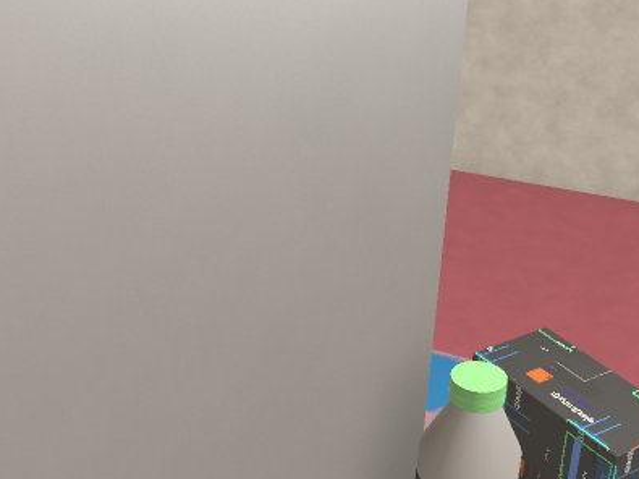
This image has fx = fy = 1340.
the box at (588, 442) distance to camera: 785 millimetres
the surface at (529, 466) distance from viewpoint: 837 millimetres
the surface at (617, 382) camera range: 835 millimetres
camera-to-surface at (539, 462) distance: 828 millimetres
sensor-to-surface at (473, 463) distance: 696 millimetres
